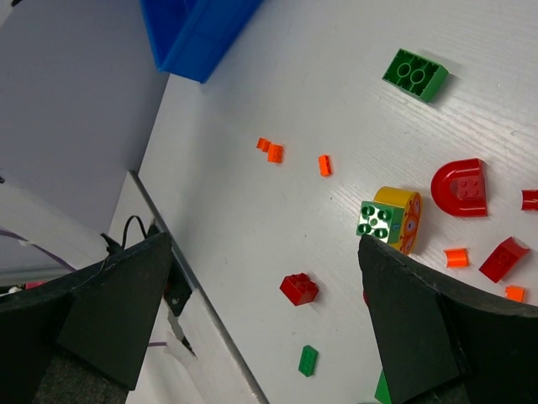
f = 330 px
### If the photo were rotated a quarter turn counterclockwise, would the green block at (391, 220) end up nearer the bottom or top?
top

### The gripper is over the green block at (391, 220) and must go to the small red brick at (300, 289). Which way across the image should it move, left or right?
left

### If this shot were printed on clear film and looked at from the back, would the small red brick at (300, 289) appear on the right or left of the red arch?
right

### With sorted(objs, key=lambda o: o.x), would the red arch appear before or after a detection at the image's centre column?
after

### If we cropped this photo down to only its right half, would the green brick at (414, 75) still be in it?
yes

